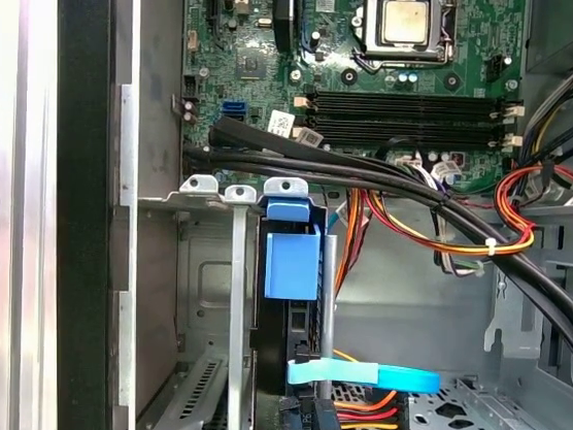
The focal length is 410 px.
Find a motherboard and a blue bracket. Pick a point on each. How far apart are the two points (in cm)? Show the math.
Motherboard: pixel (345, 76), depth ≈ 29.2 cm
Blue bracket: pixel (386, 376), depth ≈ 15.6 cm
Gap across the image ≈ 17.4 cm
Depth gap = 29.2 − 15.6 = 13.6 cm
Distance = √(gap across the image² + depth gap²) = √(17.4² + 13.6²) = 22.1 cm
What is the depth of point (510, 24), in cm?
29.3
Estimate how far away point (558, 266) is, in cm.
31.1
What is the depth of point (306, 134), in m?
0.238
